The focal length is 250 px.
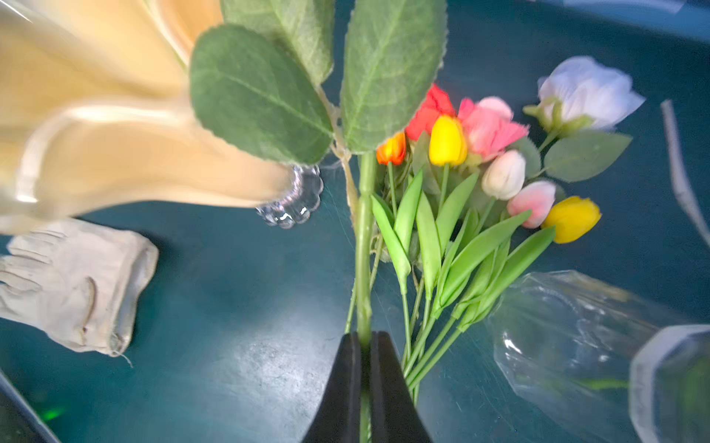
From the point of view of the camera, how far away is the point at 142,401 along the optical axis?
0.30 metres

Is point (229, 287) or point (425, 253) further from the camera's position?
point (229, 287)

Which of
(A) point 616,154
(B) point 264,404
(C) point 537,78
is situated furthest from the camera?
(C) point 537,78

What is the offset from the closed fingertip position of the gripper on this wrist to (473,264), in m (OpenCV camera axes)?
(0.108, -0.004, 0.133)

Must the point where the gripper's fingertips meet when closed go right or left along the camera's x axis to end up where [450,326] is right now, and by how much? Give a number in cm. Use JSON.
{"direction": "right", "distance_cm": 9.6}

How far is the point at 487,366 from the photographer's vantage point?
0.25m

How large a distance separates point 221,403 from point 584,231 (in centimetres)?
41.5

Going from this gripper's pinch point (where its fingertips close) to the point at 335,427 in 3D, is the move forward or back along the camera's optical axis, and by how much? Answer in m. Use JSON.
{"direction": "back", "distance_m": 0.040}

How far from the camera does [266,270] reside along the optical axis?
0.30m

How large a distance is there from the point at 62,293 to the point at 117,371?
12.8 cm

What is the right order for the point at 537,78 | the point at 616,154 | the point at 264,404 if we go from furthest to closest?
the point at 537,78 → the point at 264,404 → the point at 616,154

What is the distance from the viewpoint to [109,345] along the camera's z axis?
296 millimetres

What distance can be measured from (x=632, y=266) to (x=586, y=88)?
0.17 metres

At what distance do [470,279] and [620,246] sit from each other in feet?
0.49

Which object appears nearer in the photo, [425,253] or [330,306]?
[425,253]

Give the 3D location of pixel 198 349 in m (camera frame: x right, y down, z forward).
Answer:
(-0.188, 0.156, 0.298)

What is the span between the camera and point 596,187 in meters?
0.26

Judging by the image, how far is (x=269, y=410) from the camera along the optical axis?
0.887 ft

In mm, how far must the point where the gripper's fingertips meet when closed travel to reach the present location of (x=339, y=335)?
197

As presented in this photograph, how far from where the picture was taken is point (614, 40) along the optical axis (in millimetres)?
293

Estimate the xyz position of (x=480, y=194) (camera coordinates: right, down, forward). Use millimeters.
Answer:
(127, -15, 252)

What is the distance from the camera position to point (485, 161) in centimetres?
25.1

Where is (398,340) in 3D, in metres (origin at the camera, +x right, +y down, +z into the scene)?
(0.047, 0.129, 0.264)

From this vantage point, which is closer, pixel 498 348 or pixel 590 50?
pixel 498 348

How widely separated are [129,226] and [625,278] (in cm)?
59.5

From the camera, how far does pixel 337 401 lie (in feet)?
0.20

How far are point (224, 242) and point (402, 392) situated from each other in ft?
1.03
